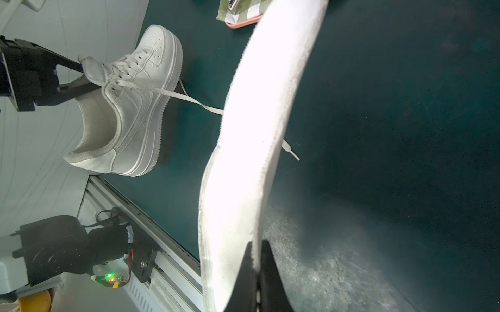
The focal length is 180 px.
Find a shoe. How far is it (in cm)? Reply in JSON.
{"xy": [122, 112], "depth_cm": 25.7}
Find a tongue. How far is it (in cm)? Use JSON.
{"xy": [96, 72], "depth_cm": 24.8}
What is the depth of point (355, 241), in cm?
18.8
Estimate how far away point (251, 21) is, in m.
0.298
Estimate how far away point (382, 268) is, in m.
0.173
